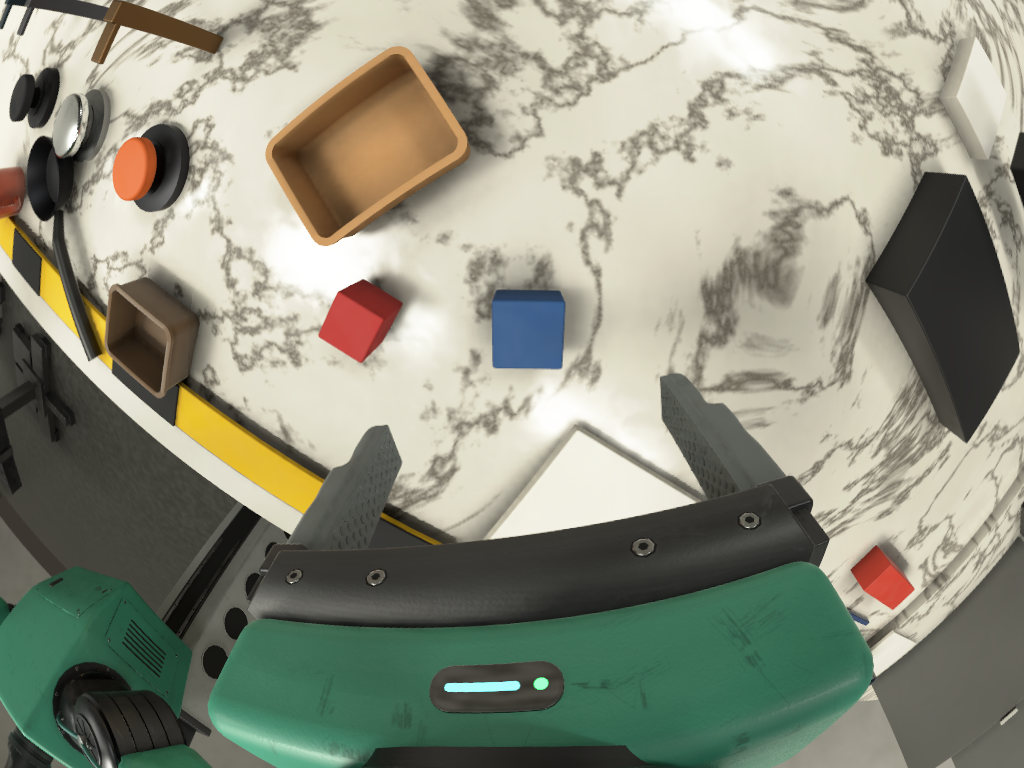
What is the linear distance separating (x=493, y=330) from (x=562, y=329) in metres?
0.047

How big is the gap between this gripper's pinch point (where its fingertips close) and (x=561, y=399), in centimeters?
18.6

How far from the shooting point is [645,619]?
52 mm

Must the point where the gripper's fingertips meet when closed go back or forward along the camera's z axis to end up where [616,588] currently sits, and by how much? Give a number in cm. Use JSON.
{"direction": "back", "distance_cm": 10.5}

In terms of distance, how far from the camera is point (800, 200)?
0.868 feet

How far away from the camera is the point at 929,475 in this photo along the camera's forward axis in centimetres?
38.4

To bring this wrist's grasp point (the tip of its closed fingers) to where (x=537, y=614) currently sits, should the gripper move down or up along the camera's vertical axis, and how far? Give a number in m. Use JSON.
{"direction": "down", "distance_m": 0.021}

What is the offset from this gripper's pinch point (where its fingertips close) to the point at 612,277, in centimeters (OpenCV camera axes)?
(7.2, -9.7, 13.9)

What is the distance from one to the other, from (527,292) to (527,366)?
5.5 centimetres

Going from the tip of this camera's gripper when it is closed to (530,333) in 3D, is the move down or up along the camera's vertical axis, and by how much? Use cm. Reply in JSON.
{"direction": "up", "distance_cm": 5.0}

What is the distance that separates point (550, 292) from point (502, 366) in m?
0.066

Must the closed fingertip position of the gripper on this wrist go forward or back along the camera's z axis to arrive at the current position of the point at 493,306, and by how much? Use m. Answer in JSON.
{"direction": "forward", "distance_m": 0.111}

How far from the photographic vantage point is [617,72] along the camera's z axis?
0.776 ft

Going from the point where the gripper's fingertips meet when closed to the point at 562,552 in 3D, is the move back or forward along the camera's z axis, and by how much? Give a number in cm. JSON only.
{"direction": "back", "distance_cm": 9.4}

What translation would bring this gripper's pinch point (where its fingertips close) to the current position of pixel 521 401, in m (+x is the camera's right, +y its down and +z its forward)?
(0.003, -0.001, 0.184)

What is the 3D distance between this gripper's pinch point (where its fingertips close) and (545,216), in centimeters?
18.6

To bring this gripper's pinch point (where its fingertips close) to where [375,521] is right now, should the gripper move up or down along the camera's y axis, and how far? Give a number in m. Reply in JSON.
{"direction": "down", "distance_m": 0.034}

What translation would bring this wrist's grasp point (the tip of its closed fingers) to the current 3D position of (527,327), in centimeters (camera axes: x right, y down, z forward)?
(0.6, -5.4, 11.6)

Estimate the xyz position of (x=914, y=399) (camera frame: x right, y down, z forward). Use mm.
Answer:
(495, 19, 335)

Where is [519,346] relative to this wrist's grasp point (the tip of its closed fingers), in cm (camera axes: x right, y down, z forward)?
(0.0, -4.2, 12.2)
